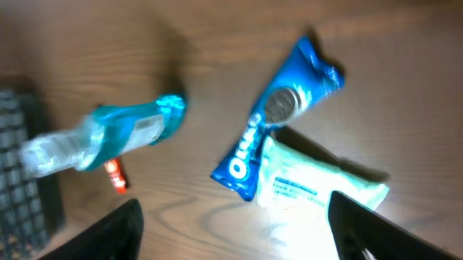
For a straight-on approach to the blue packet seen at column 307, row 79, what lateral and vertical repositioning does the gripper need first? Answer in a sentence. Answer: Pointing the fingers straight at the blue packet seen at column 307, row 79 calls for a shift of 74 millimeters to the right and 21 millimeters up.
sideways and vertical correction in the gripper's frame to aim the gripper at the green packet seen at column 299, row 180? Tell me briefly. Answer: It's 74 millimeters to the right and 83 millimeters down.
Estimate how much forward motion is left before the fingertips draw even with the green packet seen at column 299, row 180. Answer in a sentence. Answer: The remaining forward travel before the fingers are even with the green packet seen at column 299, row 180 is 133 millimeters.
